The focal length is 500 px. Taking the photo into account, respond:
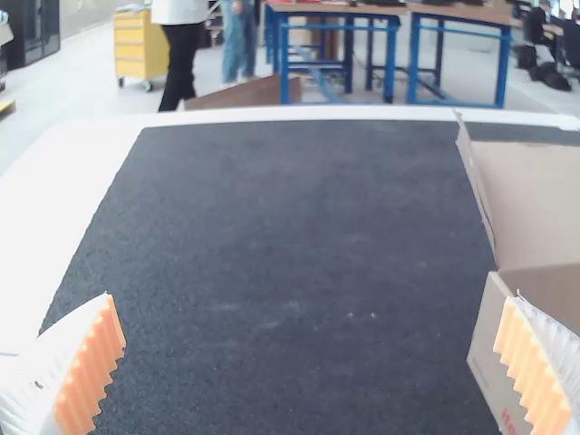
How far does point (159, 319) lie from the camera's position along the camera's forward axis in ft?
1.367

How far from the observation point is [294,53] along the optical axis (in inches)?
212.50

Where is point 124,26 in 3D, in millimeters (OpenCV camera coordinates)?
(-1867, -1985, 4267)

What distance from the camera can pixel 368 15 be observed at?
2.895 m

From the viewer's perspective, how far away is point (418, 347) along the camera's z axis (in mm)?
396

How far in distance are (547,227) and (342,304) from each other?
0.197 m

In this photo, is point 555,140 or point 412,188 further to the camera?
point 555,140

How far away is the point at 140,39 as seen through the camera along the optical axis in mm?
4218

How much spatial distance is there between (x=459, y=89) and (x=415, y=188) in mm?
4328

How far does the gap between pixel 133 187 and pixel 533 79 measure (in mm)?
6654

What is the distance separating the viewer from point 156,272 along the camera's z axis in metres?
0.483

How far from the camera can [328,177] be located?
711 mm

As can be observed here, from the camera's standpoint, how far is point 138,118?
995mm

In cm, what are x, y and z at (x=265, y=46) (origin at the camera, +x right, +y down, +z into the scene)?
(-59.3, -228.5, 597.8)

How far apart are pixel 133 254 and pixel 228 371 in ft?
0.687

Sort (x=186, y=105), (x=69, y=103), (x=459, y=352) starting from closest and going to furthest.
(x=459, y=352), (x=186, y=105), (x=69, y=103)

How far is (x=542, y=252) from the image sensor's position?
33.3cm

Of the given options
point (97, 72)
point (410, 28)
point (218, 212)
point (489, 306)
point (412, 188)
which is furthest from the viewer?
point (97, 72)

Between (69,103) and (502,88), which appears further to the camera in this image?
(69,103)

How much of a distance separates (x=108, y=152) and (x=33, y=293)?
1.349ft

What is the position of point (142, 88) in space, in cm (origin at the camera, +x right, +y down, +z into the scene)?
(-169.8, -138.3, 457.6)

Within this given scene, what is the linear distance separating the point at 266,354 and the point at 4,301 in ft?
0.985

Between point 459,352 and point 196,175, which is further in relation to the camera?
point 196,175
